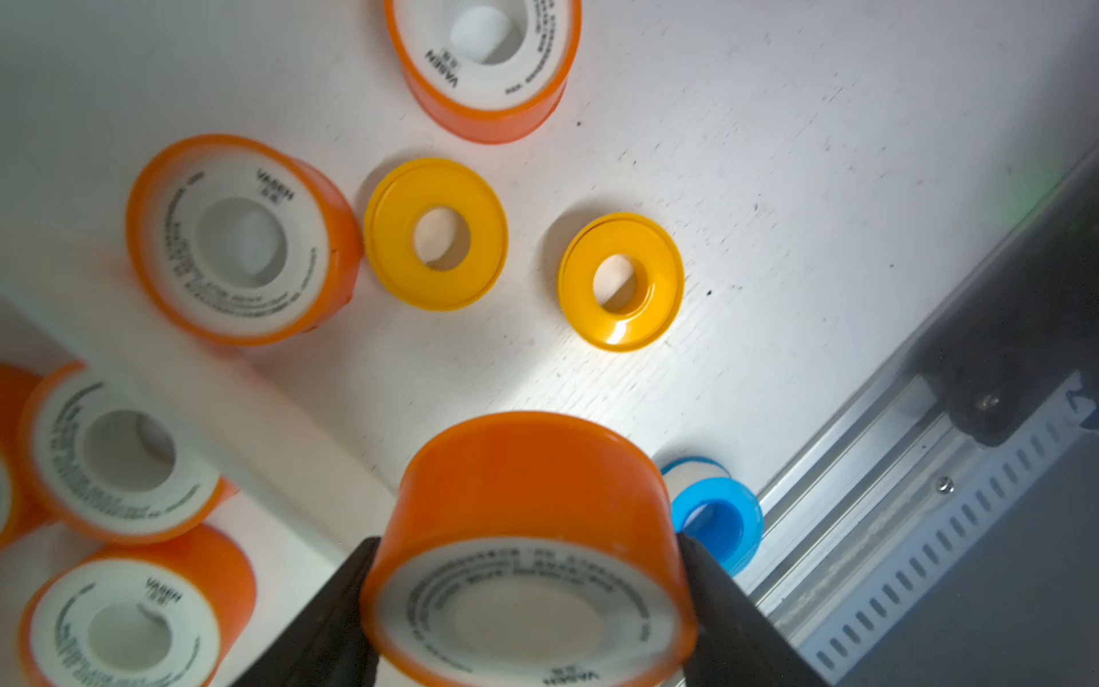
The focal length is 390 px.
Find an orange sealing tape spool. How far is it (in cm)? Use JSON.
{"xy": [242, 230], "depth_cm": 16.0}
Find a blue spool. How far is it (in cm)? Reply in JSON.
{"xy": [723, 504], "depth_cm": 18.9}
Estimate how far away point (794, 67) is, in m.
0.178
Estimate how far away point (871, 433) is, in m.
0.216
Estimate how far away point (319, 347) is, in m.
0.171
